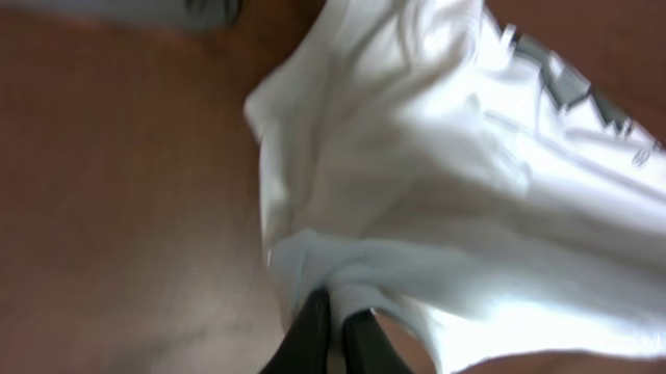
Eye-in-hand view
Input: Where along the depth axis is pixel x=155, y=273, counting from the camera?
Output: 22.2 cm
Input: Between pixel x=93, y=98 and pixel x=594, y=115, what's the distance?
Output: 38.4 cm
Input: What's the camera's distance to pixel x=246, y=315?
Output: 23.3 cm
